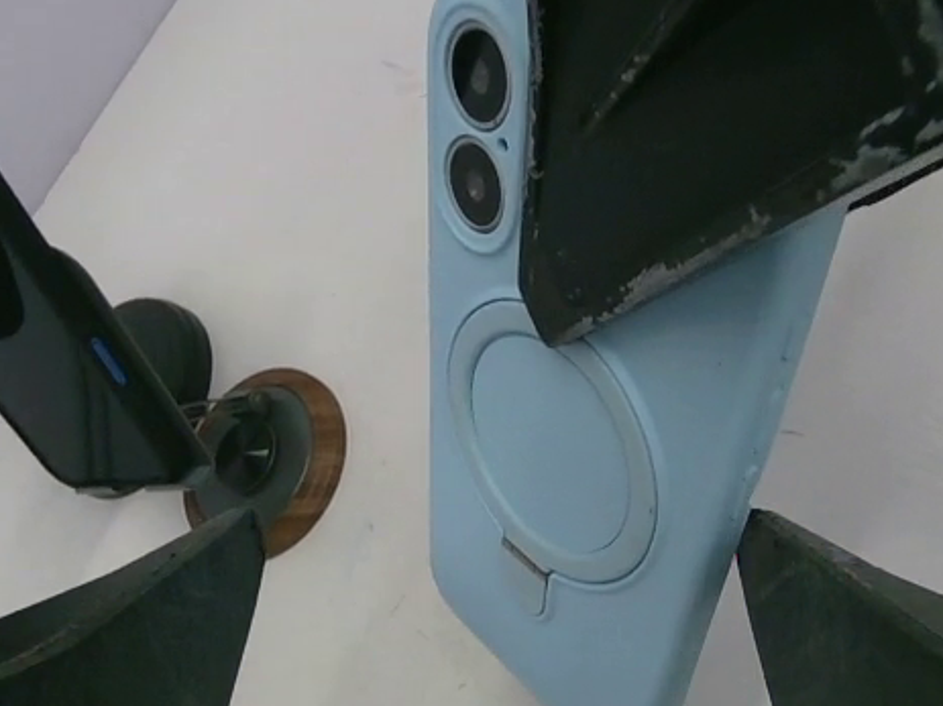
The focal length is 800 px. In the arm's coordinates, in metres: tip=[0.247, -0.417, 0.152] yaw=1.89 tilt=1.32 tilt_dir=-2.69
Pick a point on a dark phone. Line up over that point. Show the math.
Dark phone: pixel (25, 332)
Spot straight below the gripper: (525, 542)
Error right in the image ≈ -0.190 m
Error up in the image ≈ 0.098 m
Image right, in the arm's axes = (cos(yaw), sin(yaw)) = (cos(1.89), sin(1.89)) = (-0.314, 0.949)
Image up, in the arm's axes = (-sin(yaw), cos(yaw)) = (-0.949, -0.314)
Move = error right × image right + error up × image up = -0.190 × (-0.314, 0.949) + 0.098 × (-0.949, -0.314) = (-0.033, -0.211) m
New position = tip + move = (0.247, -0.417) + (-0.033, -0.211) = (0.214, -0.628) m
Distance to move = √((-0.033)² + (-0.211)²) = 0.214 m
Lined up already (within 0.02 m)? 0.214 ≥ 0.02, so no
